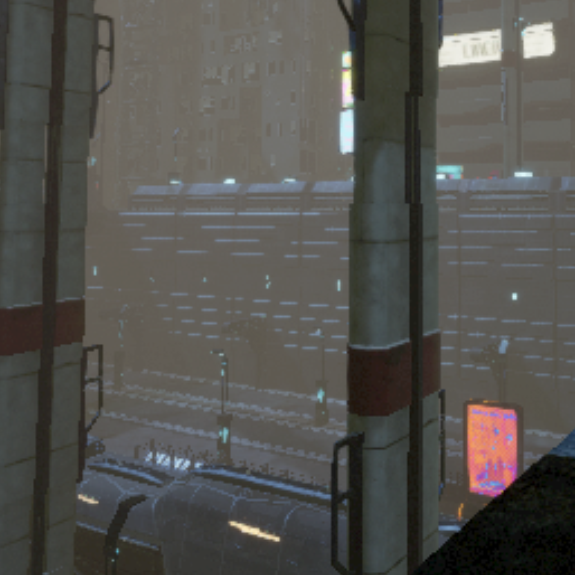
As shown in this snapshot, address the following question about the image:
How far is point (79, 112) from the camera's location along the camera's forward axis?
19.8 meters

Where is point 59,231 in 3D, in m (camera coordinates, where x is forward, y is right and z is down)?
(19.87, -5.54, -1.62)

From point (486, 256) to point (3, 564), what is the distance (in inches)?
1122

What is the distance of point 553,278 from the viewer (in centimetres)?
3839

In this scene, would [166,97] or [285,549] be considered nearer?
[285,549]

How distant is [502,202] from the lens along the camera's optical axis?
1585 inches

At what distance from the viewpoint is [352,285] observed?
12616 mm

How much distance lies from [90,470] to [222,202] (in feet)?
97.9

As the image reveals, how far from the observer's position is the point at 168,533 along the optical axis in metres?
23.5

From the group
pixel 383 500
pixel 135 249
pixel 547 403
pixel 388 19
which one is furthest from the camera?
pixel 135 249

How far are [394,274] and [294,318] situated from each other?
125ft

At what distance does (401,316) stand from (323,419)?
1239 inches

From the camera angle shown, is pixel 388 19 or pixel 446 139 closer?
pixel 388 19

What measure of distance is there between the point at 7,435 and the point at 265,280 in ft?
109

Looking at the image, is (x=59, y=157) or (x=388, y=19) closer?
(x=388, y=19)

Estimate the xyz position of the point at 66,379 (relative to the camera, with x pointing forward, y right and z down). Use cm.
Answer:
(2056, -530, 205)

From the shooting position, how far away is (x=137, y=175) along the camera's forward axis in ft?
261

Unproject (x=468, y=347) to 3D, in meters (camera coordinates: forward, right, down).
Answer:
(42.50, 10.81, 3.48)

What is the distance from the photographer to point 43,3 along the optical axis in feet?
61.3

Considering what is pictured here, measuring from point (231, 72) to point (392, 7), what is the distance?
63.0 metres

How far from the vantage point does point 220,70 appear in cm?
7311

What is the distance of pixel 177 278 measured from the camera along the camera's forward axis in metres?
57.9

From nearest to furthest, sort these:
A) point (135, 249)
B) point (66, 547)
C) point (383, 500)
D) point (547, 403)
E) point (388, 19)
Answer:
point (388, 19), point (383, 500), point (66, 547), point (547, 403), point (135, 249)
